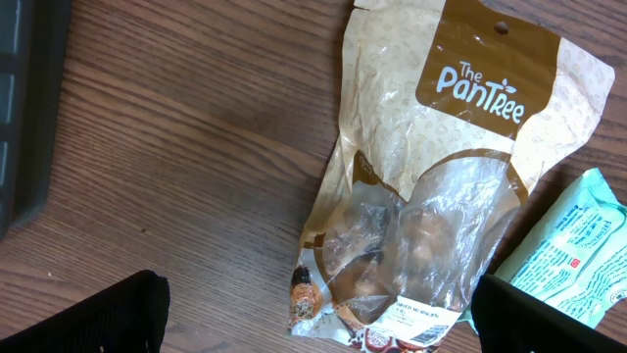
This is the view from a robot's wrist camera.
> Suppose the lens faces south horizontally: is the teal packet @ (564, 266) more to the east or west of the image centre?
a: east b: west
b
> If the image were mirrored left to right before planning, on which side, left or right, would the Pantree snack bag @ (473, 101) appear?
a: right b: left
b
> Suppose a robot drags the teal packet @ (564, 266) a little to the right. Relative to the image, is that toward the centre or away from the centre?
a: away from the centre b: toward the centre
a
